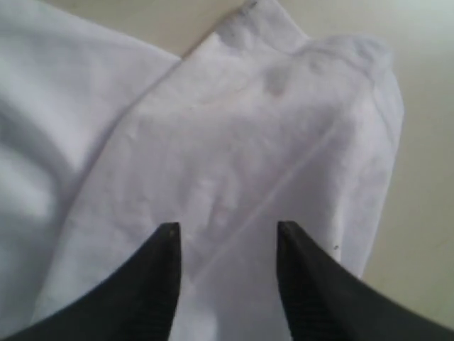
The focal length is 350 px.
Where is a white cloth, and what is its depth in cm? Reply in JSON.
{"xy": [273, 127], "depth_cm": 21.6}
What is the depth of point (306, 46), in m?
0.231
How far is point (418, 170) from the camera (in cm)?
24.6
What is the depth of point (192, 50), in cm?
21.1
